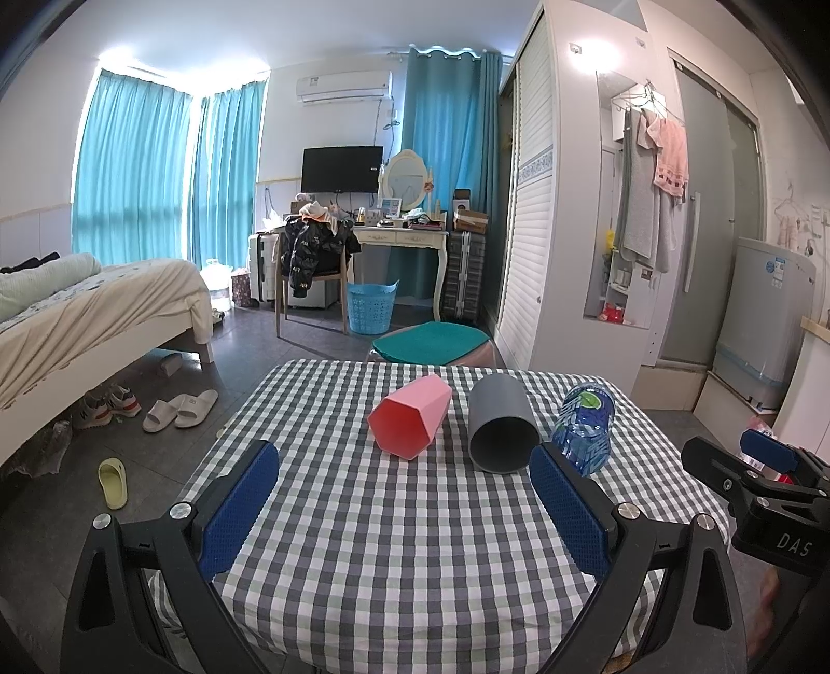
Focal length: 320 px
teleop here, will the pink cup at pixel (410, 418) fit between the pads at 4 cm open?
=> No.
i need the depth for the grey cup at pixel (501, 432)
[centimetres]
=> Looks like 34.5 cm.
Depth check: which is nearer the camera, the pink cup at pixel (410, 418) or the checkered tablecloth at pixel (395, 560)?
=> The closer one is the checkered tablecloth.
